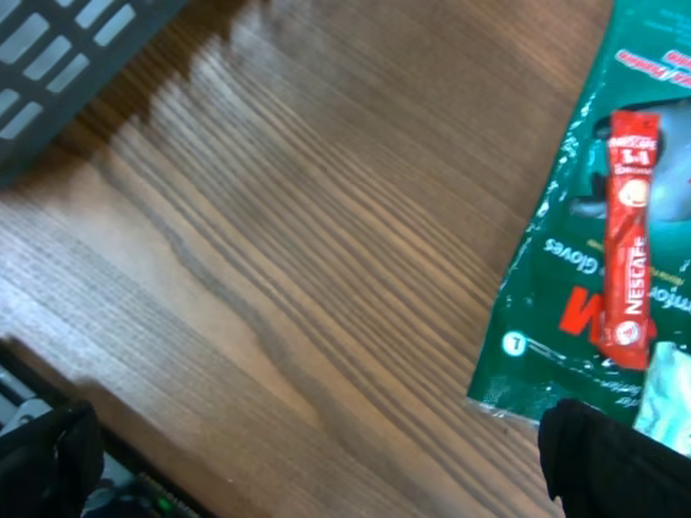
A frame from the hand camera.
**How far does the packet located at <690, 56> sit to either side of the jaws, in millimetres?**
224 to the right

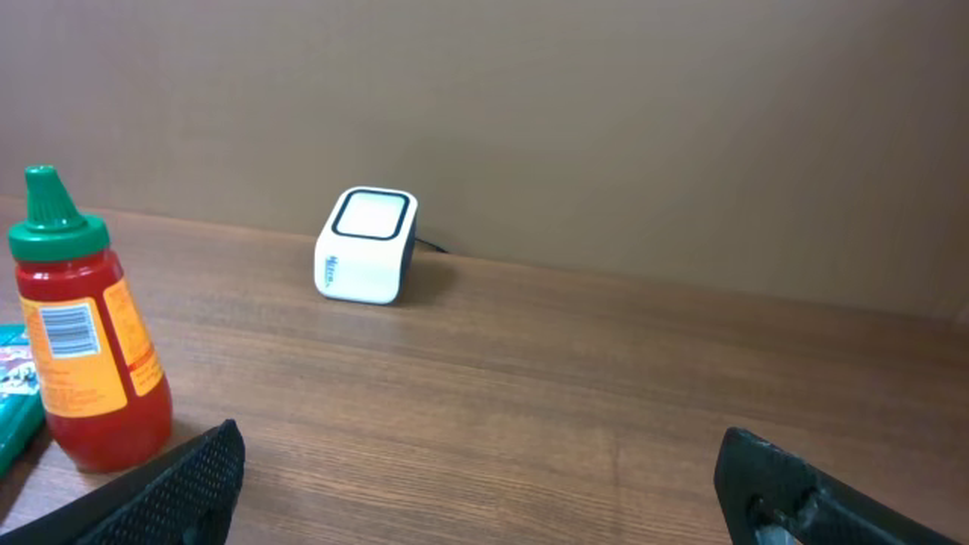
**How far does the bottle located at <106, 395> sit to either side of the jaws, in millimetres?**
211 to the left

